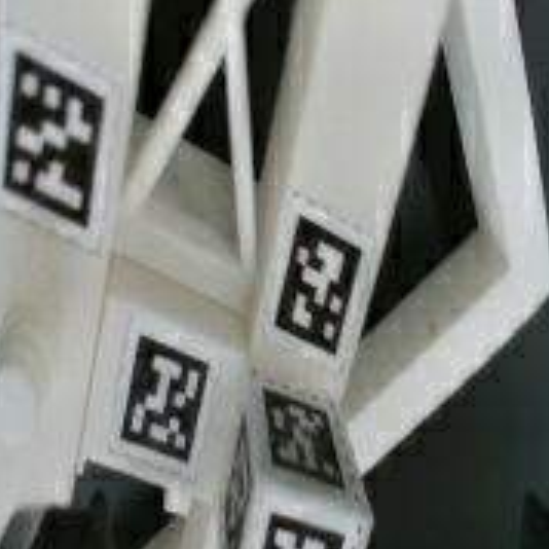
how far away is the spot at pixel x=161, y=180 from the camera in this shot
I need it in centimeters.
Roughly 15.0 cm
What's the camera's distance to the spot at pixel x=69, y=427 (centimeters)?
Roughly 12.9 cm
Find the depth of the spot at pixel x=248, y=368. I need it in centimeters.
Roughly 13.4 cm
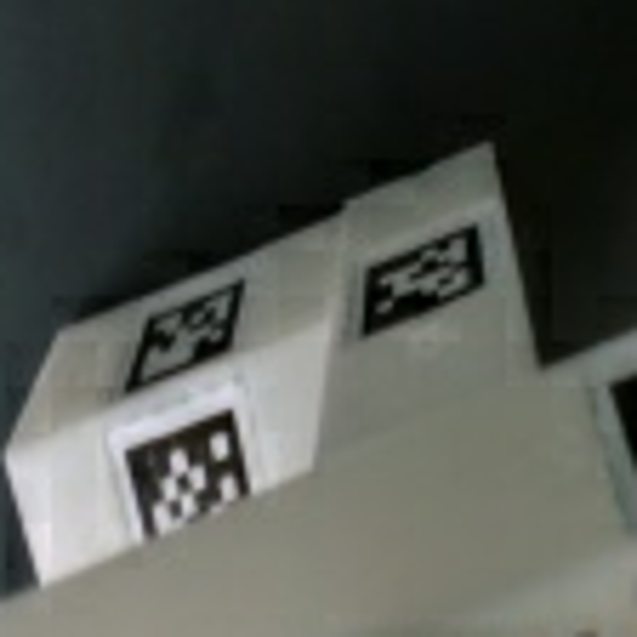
how far away is the spot at pixel x=258, y=179 from the camera in this shot
I need it in centimeters.
Roughly 18.3 cm
What's the camera's distance to the spot at pixel x=82, y=543 (centimeters)?
Roughly 16.6 cm
Find the depth of the spot at pixel x=287, y=412. I need it in centimeters.
Roughly 15.9 cm
